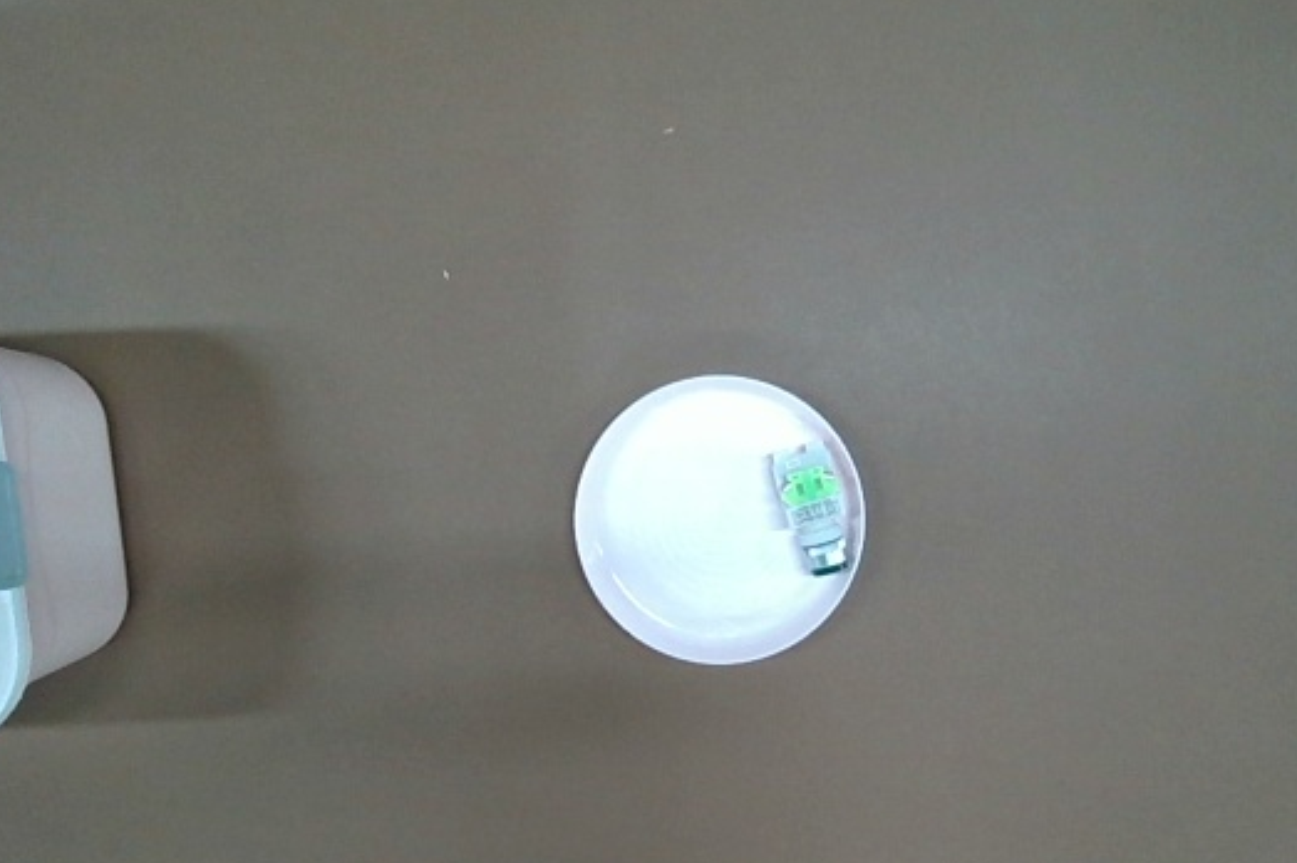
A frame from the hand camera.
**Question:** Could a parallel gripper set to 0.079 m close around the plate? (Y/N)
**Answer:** N

